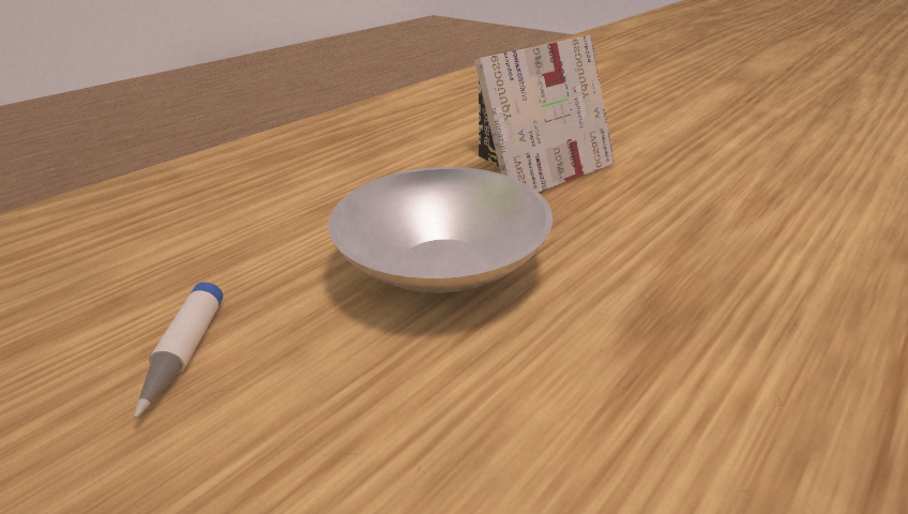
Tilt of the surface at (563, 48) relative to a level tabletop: 66°
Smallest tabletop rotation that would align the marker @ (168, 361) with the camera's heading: 0°
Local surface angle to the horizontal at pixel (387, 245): 36°
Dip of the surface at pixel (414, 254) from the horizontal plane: 0°
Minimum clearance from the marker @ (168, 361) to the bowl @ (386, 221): 7.2 centimetres
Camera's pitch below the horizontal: 34°
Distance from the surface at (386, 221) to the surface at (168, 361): 15.3 centimetres
